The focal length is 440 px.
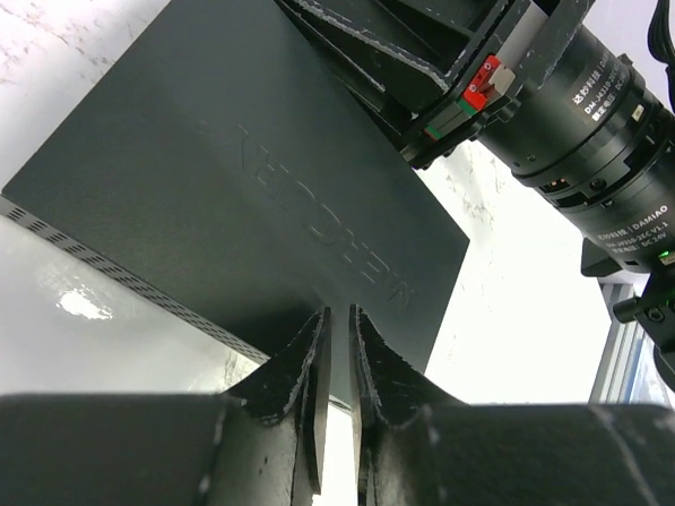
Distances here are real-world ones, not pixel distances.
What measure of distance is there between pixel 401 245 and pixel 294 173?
59 millimetres

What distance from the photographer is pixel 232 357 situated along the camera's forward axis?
0.158 meters

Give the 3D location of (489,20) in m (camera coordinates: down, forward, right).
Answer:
(-0.075, 0.142, 0.049)

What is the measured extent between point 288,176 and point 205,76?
38 mm

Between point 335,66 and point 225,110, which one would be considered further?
point 335,66

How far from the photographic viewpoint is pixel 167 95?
11.9 cm

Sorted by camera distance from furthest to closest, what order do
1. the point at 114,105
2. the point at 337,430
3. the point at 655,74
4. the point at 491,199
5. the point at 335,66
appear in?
the point at 655,74
the point at 491,199
the point at 337,430
the point at 335,66
the point at 114,105

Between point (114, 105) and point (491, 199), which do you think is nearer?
point (114, 105)

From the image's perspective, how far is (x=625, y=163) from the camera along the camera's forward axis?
0.553 feet

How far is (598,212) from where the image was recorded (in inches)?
7.14

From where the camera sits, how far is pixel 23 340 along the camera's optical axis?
117 mm

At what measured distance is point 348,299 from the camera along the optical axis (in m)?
0.162

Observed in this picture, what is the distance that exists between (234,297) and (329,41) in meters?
0.094

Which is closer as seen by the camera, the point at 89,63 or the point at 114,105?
the point at 114,105

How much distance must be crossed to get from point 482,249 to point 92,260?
222mm

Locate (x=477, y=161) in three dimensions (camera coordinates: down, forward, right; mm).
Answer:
(-57, 276, 87)

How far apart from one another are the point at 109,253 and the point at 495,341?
0.243 metres

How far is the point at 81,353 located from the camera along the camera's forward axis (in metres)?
0.126

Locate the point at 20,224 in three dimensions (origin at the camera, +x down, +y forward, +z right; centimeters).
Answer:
(-0.7, 11.4, -8.2)

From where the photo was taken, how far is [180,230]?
0.395 feet

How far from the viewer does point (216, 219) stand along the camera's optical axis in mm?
128

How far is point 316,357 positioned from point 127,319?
0.218ft

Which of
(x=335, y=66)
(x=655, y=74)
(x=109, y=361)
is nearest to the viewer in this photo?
(x=109, y=361)
